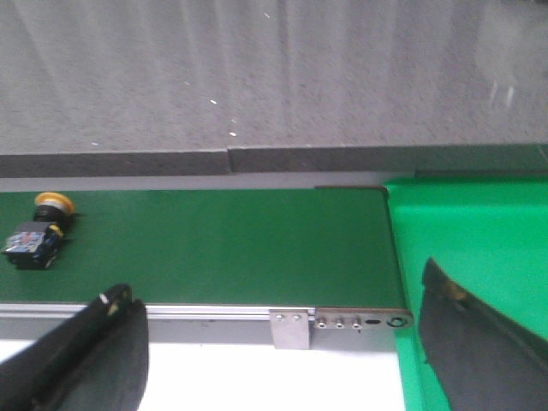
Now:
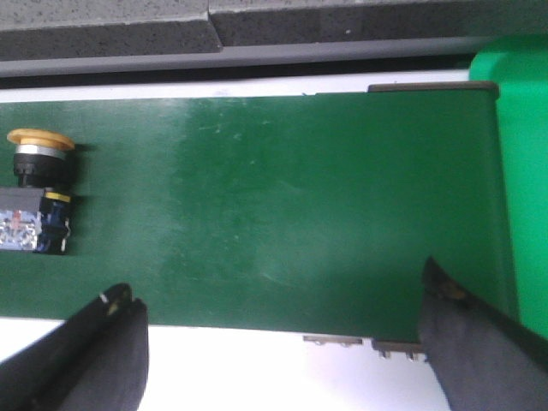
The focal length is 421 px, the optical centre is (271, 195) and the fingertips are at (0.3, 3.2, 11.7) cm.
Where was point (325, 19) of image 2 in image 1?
[291, 155]
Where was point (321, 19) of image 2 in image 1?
[289, 155]
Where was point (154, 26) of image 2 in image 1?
[194, 154]
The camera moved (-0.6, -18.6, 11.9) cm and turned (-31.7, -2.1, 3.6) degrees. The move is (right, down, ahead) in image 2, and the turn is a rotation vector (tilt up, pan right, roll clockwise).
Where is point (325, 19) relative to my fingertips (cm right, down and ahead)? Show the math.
In image 1: (291, 155)
Lens distortion: small
Corrected for the turn = (291, 155) rotated by (31.7, 2.1, -3.6) degrees = (302, -126)
Disparity in y = -126 - 19 = -145 px
Pixels from centre = -126 - 195 = -321 px
Depth = (focal length × move down - pixels from centre × move ahead) / disparity = (421 × (-18.6) - (-321) × 11.9) / (-145) = (-7830.6 - (-3819.9)) / (-145) = -4010.7 / (-145) = 27.7 cm
Right of the camera = (x - centre x) × depth / focal length = (325 - 271) × 27.7 / 421 = 3.6 cm
Down from the camera = (y - centre y) × depth / focal length = (19 - 195) × 27.7 / 421 = -11.6 cm
From the fingertips = (right, down, depth) - fingertips = (3.6, -11.6, 27.7) - (0.3, 3.2, 11.7) = (3.3, -14.8, 16.0) cm
Between the fingers? no
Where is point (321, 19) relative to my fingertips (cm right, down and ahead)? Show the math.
In image 1: (289, 155)
Lens distortion: small
Corrected for the turn = (289, 155) rotated by (31.7, 2.1, -3.6) degrees = (299, -126)
Disparity in y = -126 - 19 = -145 px
Pixels from centre = -126 - 195 = -321 px
Depth = (focal length × move down - pixels from centre × move ahead) / disparity = (421 × (-18.6) - (-321) × 11.9) / (-145) = (-7830.6 - (-3819.9)) / (-145) = -4010.7 / (-145) = 27.7 cm
Right of the camera = (x - centre x) × depth / focal length = (321 - 271) × 27.7 / 421 = 3.3 cm
Down from the camera = (y - centre y) × depth / focal length = (19 - 195) × 27.7 / 421 = -11.6 cm
From the fingertips = (right, down, depth) - fingertips = (3.3, -11.6, 27.7) - (0.3, 3.2, 11.7) = (3.0, -14.8, 16.0) cm
Between the fingers? no
